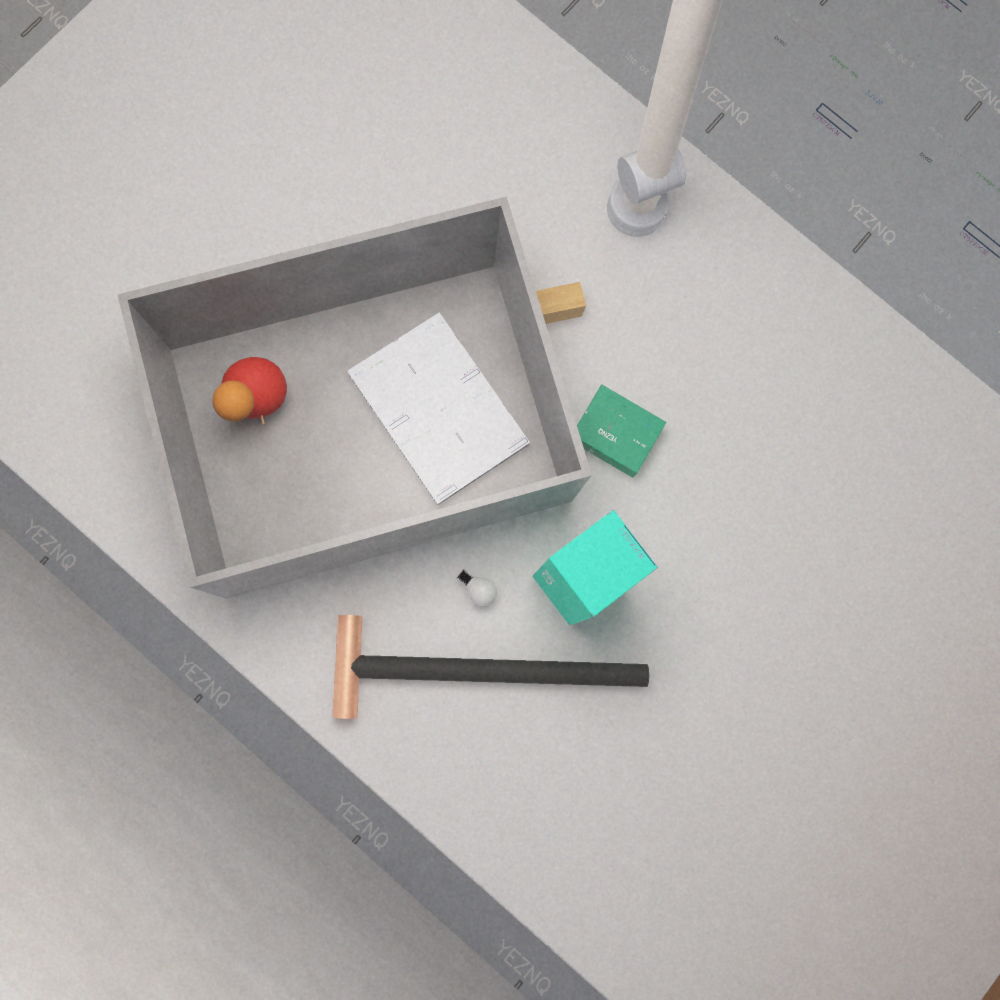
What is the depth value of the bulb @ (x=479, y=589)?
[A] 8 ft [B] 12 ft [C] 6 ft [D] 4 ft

D

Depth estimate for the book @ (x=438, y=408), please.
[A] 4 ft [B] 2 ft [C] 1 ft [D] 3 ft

A

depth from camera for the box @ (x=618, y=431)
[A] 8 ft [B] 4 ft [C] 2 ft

B

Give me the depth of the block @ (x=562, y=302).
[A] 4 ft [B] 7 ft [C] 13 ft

A

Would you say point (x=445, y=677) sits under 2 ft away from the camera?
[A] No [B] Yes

A

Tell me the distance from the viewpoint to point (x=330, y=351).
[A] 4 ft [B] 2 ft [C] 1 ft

A

